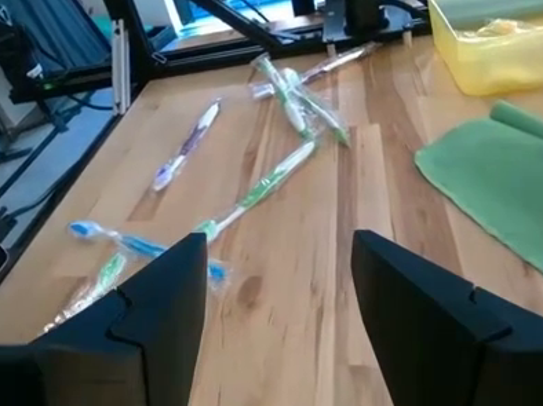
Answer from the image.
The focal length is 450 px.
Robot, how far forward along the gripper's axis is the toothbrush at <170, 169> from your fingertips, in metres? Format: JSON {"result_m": 0.369}
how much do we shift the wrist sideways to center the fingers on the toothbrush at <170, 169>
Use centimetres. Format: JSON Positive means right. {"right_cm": -9.4}
